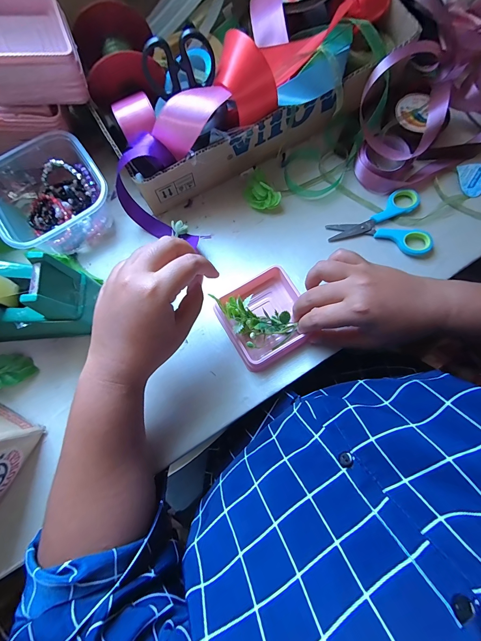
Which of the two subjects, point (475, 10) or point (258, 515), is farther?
point (475, 10)

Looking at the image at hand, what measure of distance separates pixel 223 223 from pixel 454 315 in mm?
261

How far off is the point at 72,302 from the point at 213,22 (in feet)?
1.332

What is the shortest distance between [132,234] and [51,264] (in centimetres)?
12.2

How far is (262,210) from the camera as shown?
1.170 feet

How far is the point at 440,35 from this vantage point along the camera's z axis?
14.59 inches

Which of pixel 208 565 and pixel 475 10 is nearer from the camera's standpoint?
pixel 208 565

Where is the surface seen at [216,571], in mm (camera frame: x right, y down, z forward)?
(-17, 178, 207)

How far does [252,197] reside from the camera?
13.98 inches

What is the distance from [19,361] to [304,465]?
31.8 cm

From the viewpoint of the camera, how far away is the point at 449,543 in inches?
6.32

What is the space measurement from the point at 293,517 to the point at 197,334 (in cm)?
19.4

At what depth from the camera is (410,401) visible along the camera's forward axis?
23.5 cm

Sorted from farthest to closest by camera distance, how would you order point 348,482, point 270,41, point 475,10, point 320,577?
point 475,10 > point 270,41 > point 348,482 > point 320,577

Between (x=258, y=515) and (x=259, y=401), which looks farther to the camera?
(x=259, y=401)

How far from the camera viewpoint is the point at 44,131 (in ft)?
1.055

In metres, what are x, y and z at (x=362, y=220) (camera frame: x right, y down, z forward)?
(0.146, -0.120, 0.350)

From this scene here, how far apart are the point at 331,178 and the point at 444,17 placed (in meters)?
0.242

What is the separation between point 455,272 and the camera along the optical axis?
340 mm

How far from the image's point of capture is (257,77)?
0.278m

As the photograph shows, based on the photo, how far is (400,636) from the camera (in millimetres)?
145

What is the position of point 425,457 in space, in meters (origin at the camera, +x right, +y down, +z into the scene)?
(0.128, 0.095, 0.203)

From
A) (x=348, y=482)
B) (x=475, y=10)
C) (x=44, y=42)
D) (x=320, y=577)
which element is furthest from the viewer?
(x=475, y=10)
